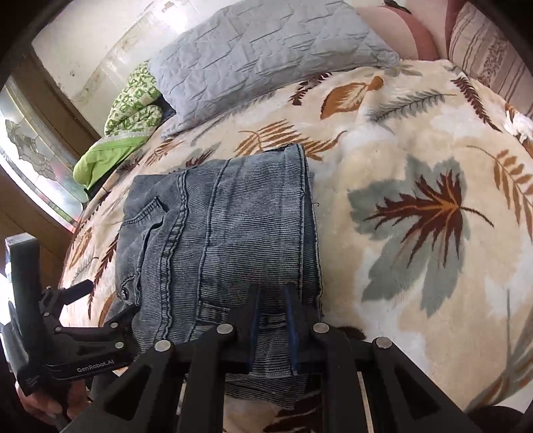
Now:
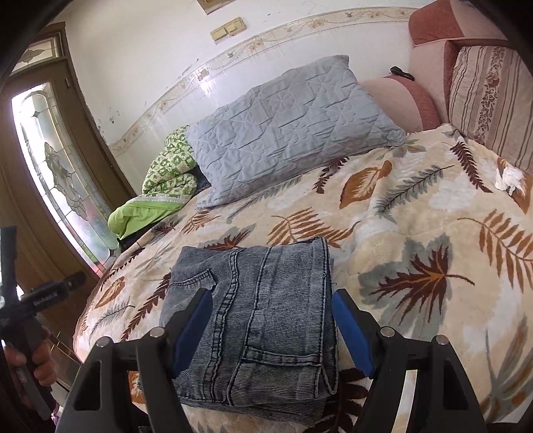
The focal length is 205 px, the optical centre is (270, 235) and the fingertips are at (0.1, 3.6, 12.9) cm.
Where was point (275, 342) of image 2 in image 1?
[238, 294]
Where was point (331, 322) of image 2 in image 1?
[312, 261]
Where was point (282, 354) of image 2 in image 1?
[248, 312]
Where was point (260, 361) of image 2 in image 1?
[219, 323]
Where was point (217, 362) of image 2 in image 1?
[167, 325]
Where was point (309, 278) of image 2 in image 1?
[280, 198]
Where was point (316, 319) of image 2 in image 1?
[292, 259]
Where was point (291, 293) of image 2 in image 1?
[255, 221]
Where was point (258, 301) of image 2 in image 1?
[211, 233]
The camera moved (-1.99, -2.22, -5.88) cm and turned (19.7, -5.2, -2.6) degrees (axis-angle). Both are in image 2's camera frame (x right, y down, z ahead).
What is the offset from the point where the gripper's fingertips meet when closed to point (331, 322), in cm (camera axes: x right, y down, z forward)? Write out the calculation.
Match in image 1: (312, 261)
Lens distortion: too large to triangulate
Depth by eye ≈ 17.0 cm
Right of the camera ≈ 5.6 cm
Down from the camera ≈ 8.0 cm
Offset = (right, down, depth) - fingertips = (5.6, 8.0, 17.0) - (0.1, 3.6, 12.9) = (5.5, 4.4, 4.1) cm
Would the fingertips close on that exact spot? no
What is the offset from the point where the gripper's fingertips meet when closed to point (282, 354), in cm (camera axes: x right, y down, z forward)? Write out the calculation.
Match in image 1: (248, 312)
Lens distortion: too large to triangulate
Depth by eye ≈ 15.3 cm
Right of the camera ≈ 1.1 cm
Down from the camera ≈ 10.2 cm
Offset = (right, down, depth) - fingertips = (1.1, 10.2, 15.3) - (0.1, 3.6, 12.9) = (1.0, 6.6, 2.4) cm
Would the fingertips close on that exact spot? no
